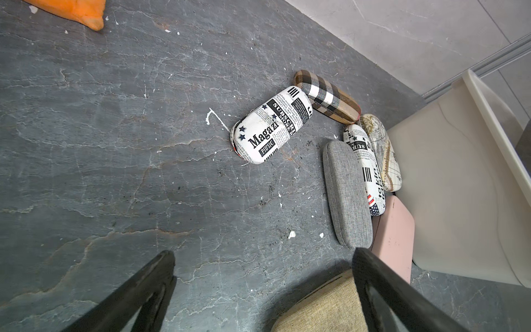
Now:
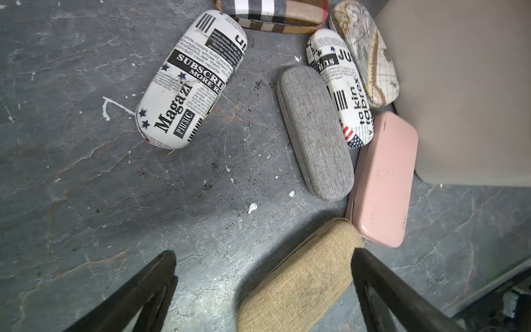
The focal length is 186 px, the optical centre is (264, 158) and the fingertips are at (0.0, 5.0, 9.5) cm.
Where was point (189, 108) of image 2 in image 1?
[273, 138]
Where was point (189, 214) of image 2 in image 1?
[245, 220]
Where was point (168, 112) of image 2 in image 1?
[260, 135]
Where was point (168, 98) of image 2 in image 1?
[263, 127]
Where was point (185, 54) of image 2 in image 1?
[278, 104]
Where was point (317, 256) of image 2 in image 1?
[345, 293]
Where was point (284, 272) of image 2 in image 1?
[319, 299]
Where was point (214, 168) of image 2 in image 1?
[270, 189]
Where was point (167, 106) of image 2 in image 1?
[260, 131]
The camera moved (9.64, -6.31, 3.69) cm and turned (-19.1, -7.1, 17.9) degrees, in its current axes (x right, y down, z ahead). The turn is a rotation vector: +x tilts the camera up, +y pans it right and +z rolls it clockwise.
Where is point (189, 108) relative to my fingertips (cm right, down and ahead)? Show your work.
Same point in image 1: (273, 138)
Lens distortion: small
Without the rotation = (273, 138) rotated by (19.1, 7.1, -17.9) degrees = (280, 65)
Disparity in x = 280 − 189 = 91 px
Pixels from centre = 280 − 264 = 16 px
Depth = (focal length × move right − pixels from centre × move ahead) / disparity = (186 × 9.64 − 16 × 3.69) / 91 = (1793.04 − 59.04) / 91 = 1734 / 91 = 19.1 cm
Right of the camera ≈ -7.7 cm
Down from the camera ≈ -4.8 cm
Offset = (right, down, depth) − fingertips = (-7.7, -4.8, 19.1) − (0.0, 5.0, 9.5) = (-7.7, -9.8, 9.6) cm
Would closing now pinch that exact spot? no
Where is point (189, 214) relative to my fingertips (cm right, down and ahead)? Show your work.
Same point in image 1: (245, 220)
Lens distortion: small
Without the rotation = (245, 220) rotated by (19.1, 7.1, -17.9) degrees = (278, 156)
Disparity in x = 278 − 189 = 89 px
Pixels from centre = 278 − 264 = 14 px
Depth = (focal length × move right − pixels from centre × move ahead) / disparity = (186 × 9.64 − 14 × 3.69) / 89 = (1793.04 − 51.66) / 89 = 1741.38 / 89 = 19.6 cm
Right of the camera ≈ -8.0 cm
Down from the camera ≈ 5.5 cm
Offset = (right, down, depth) − fingertips = (-8.0, 5.5, 19.6) − (0.0, 5.0, 9.5) = (-8.0, 0.5, 10.1) cm
Would closing now pinch that exact spot? no
